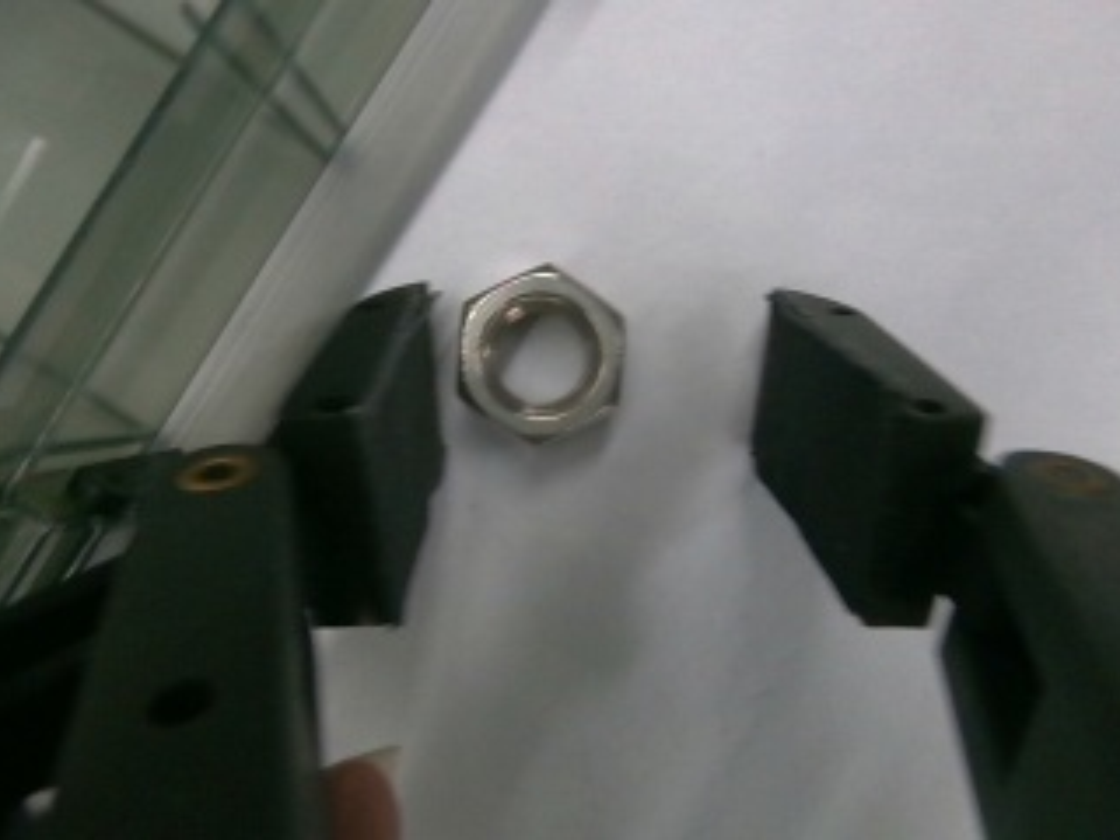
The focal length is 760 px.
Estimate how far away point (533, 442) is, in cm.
9.7
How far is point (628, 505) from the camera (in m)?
0.108
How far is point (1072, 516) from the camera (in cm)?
6.4
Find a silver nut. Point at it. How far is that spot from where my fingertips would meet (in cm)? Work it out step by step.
Where the fingertips would meet: at (590, 387), depth ≈ 10.8 cm
Silver nut: at (537, 292), depth ≈ 9.5 cm
Forward = object depth − fingertip depth = 9.5 − 10.8 = -1.3 cm
Right of the fingertips ≈ -0.7 cm
Down from the fingertips ≈ -1.1 cm
Total distance = √(forward² + right² + down²) = √((-1.3)² + (-0.7)² + (-1.1)²) = 1.8 cm
